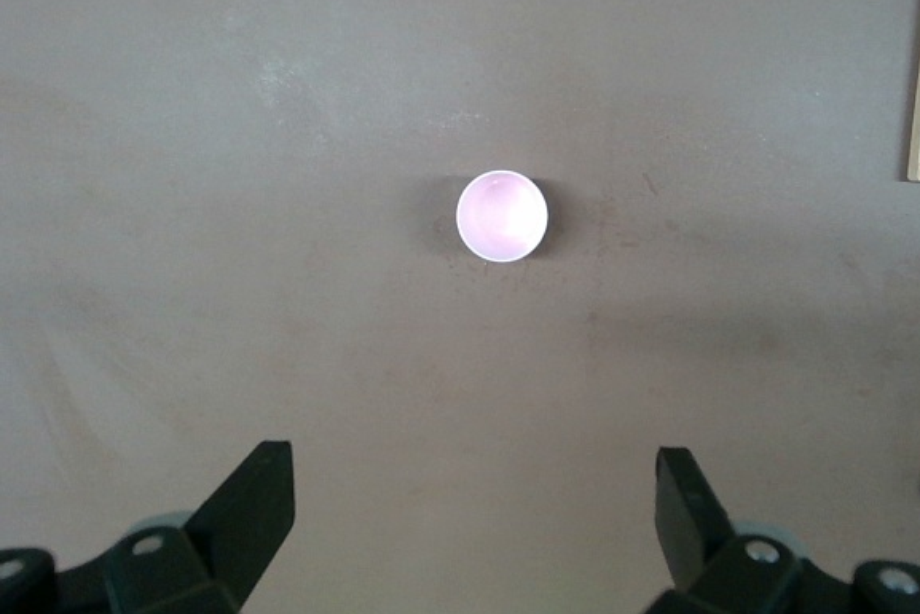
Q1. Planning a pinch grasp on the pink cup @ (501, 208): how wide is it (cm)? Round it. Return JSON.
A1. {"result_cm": 8}

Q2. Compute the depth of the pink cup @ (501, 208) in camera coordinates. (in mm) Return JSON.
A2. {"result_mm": 595}

